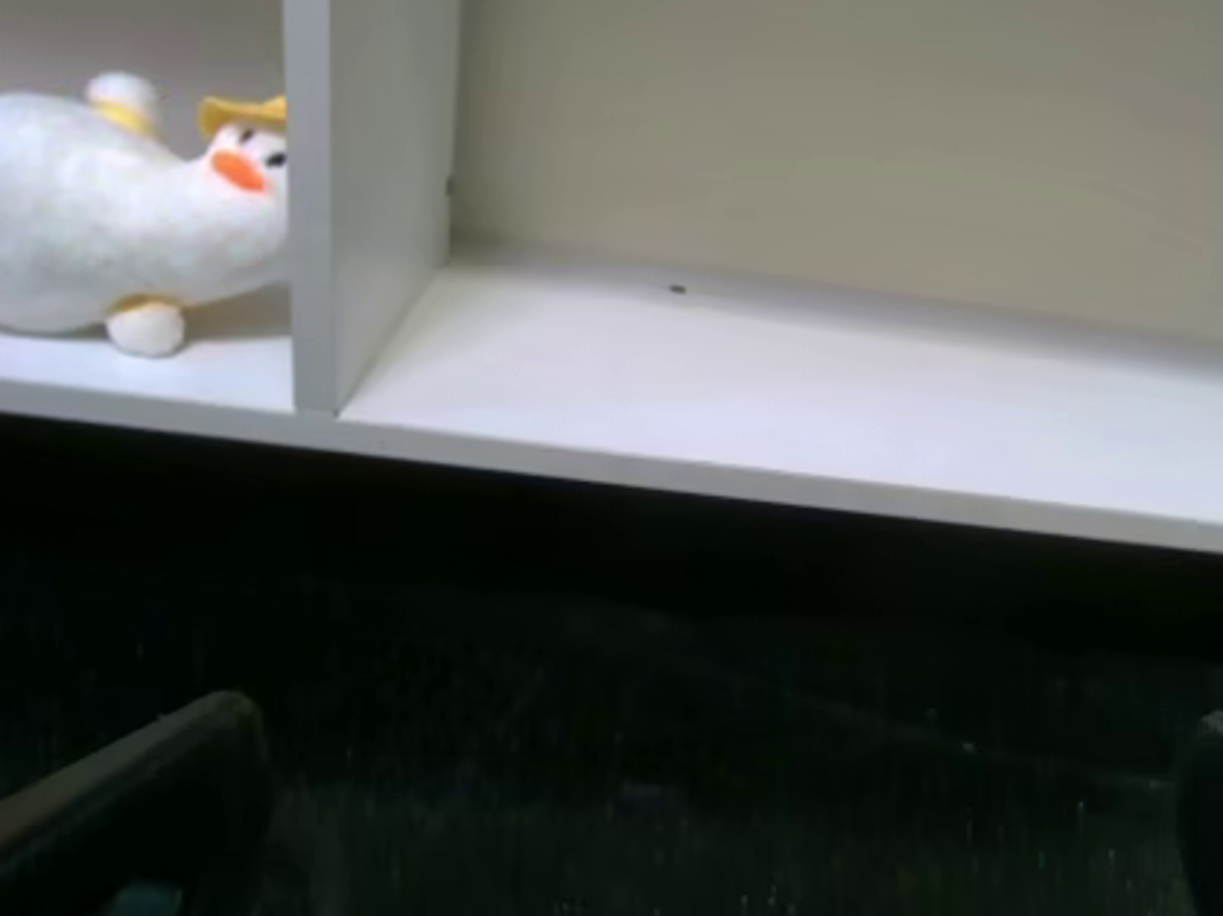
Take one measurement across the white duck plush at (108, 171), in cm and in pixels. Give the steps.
Actual size ≈ 8.4 cm
Endpoints: (84, 328), (124, 77)
Size in pixels = √((124 − 84)² + (328 − 77)²) = 254 px
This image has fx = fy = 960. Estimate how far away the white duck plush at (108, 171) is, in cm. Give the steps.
Depth = focal length × actual size ÷ size in pixels = 960 × 8.4 ÷ 254 = 31.7 cm
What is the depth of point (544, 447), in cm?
31.4
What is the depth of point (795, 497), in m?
0.33
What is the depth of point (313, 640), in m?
0.35
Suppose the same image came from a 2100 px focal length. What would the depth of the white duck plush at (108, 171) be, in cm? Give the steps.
Depth = focal length × actual size ÷ size in pixels = 2100 × 8.4 ÷ 254 = 69.4 cm
